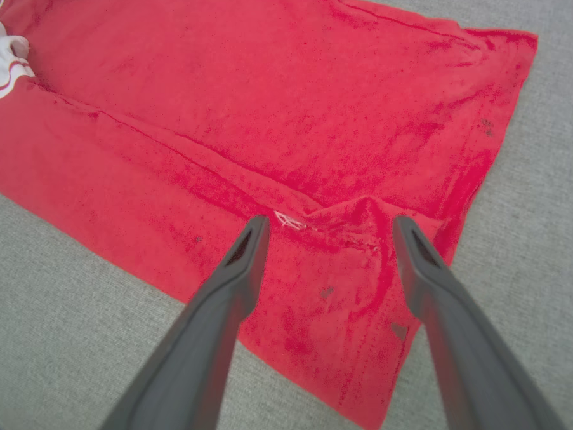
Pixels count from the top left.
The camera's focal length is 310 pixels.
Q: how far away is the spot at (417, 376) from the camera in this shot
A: 14.1 cm
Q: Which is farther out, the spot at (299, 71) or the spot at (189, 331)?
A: the spot at (299, 71)
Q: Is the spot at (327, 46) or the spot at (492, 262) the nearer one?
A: the spot at (492, 262)
